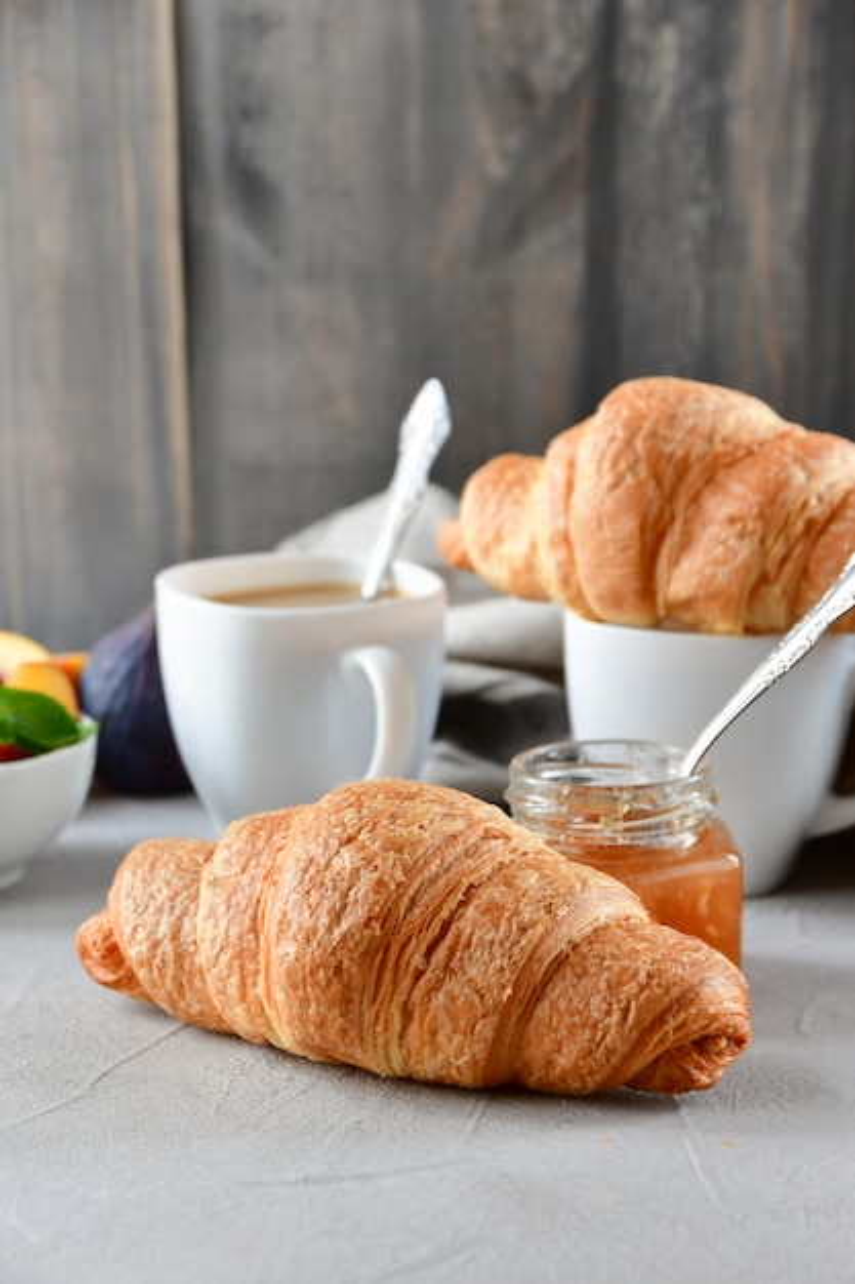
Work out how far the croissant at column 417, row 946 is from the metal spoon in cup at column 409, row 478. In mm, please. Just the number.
216
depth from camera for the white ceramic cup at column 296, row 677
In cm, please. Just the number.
76.9
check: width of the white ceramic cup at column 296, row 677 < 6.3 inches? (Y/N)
Y.
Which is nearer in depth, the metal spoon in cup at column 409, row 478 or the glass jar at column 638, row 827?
glass jar
